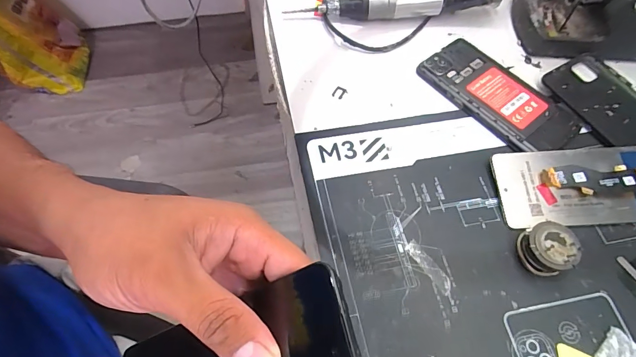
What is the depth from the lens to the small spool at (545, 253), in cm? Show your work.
Edge pixels: (515, 248), (581, 249)
Physical size parallel to the image plane ≈ 5.3 cm
Apparent size = √((581 - 515)² + (249 - 248)²) = 66 px
Focal length ≈ 370 px
Depth = focal length · physical size / apparent size = 370 · 5.3 / 66 = 29.7 cm
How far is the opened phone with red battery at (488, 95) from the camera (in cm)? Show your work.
Edge pixels: (432, 54), (567, 147)
Physical size parallel to the image plane ≈ 16.5 cm
Apparent size = √((567 - 432)² + (147 - 54)²) = 164 px
Depth = focal length · physical size / apparent size = 370 · 16.5 / 164 = 37.2 cm
